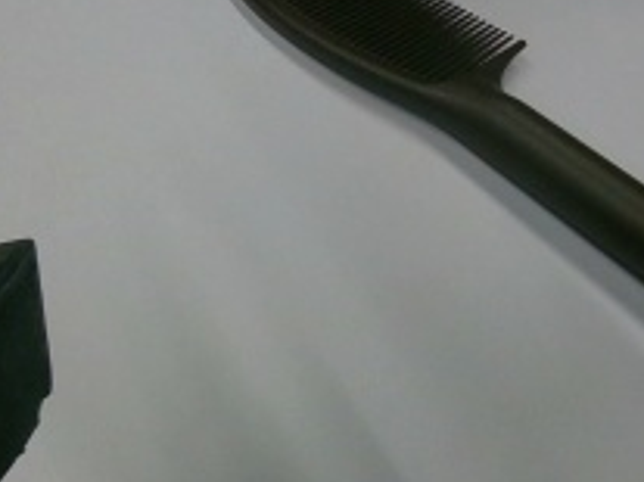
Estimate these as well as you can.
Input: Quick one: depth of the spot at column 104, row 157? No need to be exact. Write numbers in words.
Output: One hundred eighty-nine millimetres
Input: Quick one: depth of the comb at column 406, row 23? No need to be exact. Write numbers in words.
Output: Two hundred sixteen millimetres
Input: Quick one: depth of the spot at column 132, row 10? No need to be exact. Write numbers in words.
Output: Two hundred eighteen millimetres
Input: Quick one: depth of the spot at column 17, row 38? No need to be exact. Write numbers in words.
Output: Two hundred ten millimetres
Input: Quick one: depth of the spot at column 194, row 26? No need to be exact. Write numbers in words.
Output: Two hundred seventeen millimetres
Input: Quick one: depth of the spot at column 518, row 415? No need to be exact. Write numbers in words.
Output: One hundred sixty millimetres
